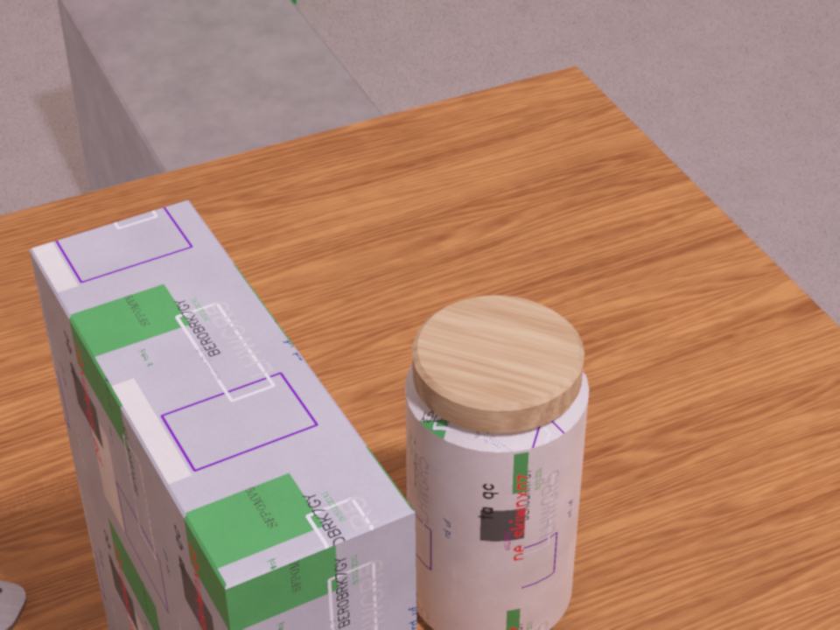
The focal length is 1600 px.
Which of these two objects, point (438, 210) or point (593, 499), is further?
point (438, 210)

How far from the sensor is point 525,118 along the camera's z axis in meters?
0.957

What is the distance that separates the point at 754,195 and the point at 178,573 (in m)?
2.080

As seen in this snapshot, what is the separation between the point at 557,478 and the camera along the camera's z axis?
1.969 feet

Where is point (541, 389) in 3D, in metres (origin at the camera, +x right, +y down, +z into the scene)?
(0.043, 0.027, 0.575)

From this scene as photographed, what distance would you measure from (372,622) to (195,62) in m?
1.626

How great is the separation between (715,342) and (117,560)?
0.363 m

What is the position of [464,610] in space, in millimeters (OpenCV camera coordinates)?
(18, 118, 641)

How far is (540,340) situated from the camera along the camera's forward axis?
1.953 ft

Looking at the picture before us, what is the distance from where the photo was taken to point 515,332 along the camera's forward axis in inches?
23.57

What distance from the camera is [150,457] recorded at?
1.436 ft

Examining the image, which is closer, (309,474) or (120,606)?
(309,474)

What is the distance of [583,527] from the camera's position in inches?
27.98

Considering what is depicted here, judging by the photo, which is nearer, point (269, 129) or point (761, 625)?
point (761, 625)

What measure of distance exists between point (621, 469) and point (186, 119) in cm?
125.6

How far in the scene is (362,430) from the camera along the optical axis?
29.84 inches

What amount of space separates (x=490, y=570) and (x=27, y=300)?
330 mm

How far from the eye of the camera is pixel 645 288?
83.6cm

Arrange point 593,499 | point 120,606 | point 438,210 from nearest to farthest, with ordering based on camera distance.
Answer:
point 120,606 → point 593,499 → point 438,210

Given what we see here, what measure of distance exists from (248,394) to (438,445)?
0.146 m

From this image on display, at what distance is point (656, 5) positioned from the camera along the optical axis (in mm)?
2873

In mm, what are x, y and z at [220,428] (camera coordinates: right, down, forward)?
(-56, 31, 445)

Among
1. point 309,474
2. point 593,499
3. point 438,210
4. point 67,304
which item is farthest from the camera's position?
point 438,210
